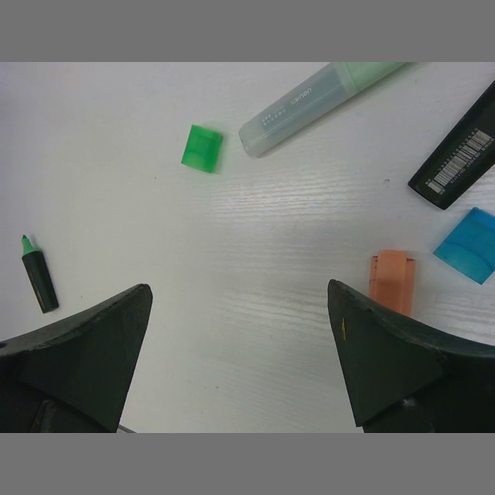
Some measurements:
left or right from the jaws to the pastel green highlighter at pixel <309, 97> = right
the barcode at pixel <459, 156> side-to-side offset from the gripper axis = right 11 cm
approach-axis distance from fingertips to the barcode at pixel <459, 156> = 5 cm
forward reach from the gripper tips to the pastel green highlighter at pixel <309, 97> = 10 cm
